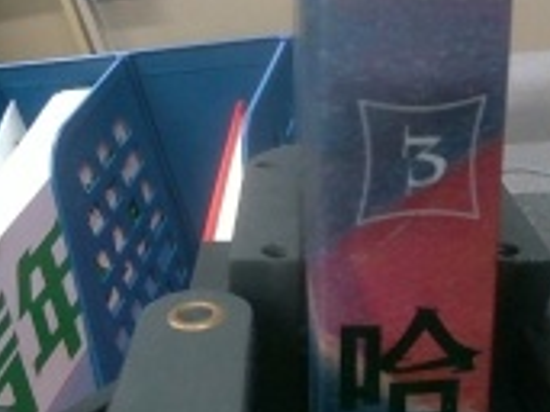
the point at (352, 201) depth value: 68 millimetres.
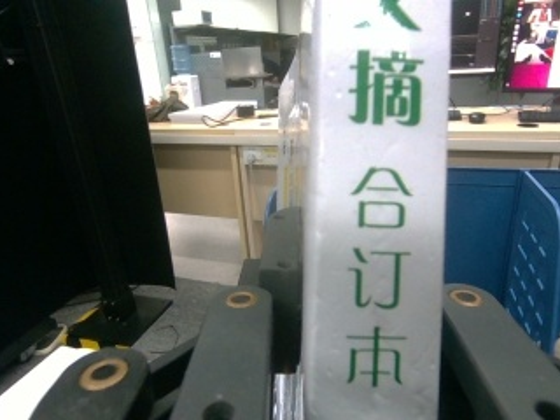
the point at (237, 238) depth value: 2212 millimetres.
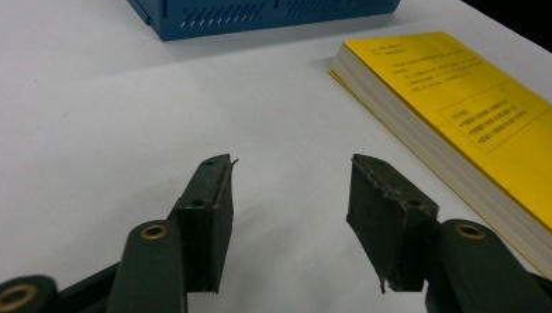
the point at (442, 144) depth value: 166 millimetres.
